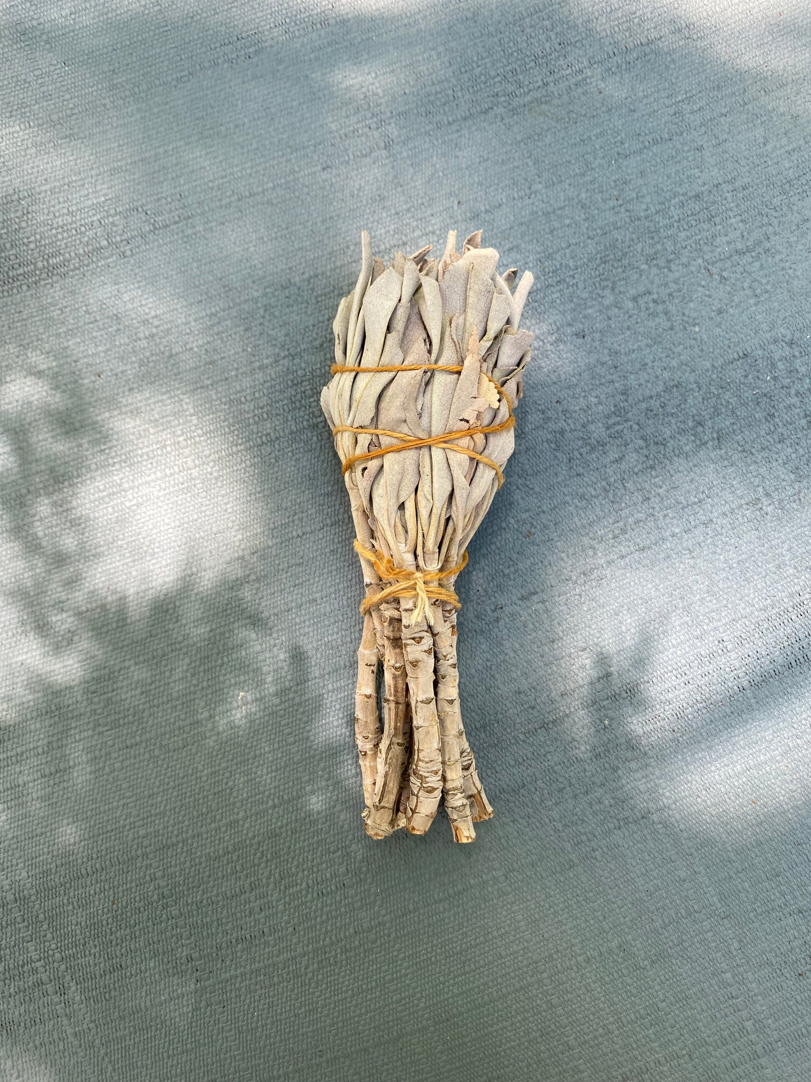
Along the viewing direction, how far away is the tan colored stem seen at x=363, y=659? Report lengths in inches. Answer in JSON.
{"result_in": 7.9}
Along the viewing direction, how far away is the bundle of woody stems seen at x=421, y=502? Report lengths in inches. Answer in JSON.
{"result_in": 7.4}
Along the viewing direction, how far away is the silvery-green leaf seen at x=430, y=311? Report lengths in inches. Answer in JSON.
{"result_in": 7.5}
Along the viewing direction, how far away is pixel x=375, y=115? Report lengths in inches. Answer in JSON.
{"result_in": 8.7}
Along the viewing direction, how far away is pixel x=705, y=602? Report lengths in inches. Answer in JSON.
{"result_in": 8.5}
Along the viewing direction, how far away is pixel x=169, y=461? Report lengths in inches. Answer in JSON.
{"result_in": 8.5}
